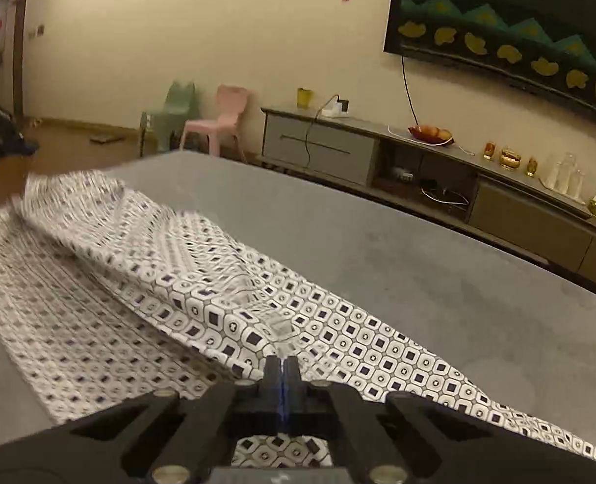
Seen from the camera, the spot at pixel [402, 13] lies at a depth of 1.49 m.
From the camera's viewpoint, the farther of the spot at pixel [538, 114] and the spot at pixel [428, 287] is the spot at pixel [538, 114].
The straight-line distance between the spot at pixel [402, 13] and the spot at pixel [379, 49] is 0.26 m.
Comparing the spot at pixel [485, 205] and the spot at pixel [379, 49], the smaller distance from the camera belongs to the spot at pixel [485, 205].
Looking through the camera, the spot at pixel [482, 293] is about 0.44 m away.
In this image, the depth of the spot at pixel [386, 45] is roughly 1.60 m.
